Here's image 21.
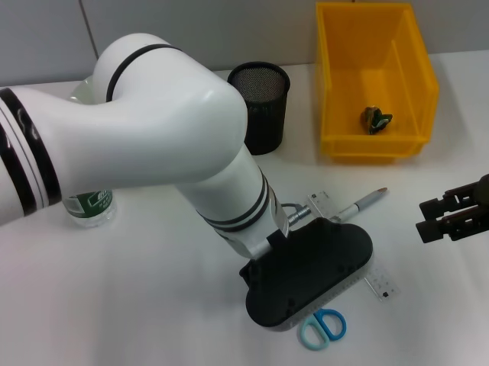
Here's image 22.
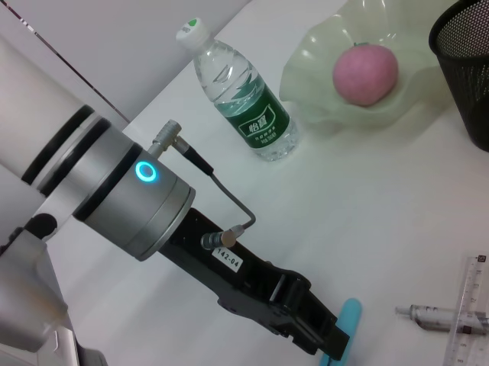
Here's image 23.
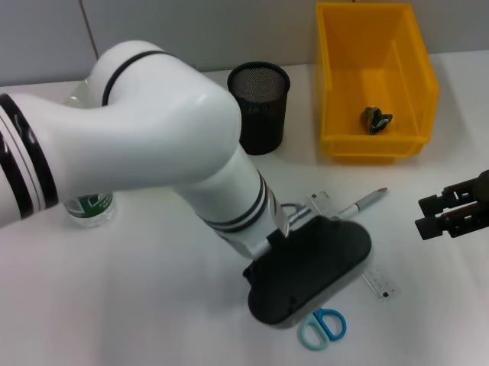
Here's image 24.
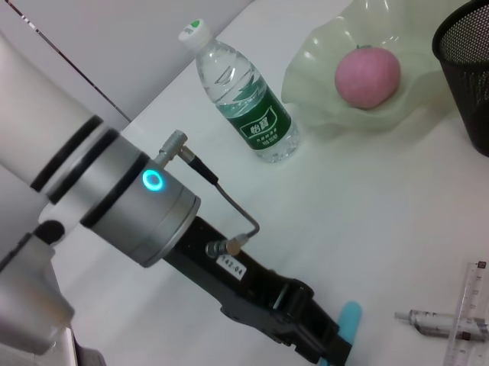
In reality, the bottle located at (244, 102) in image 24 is 59 millimetres wide.
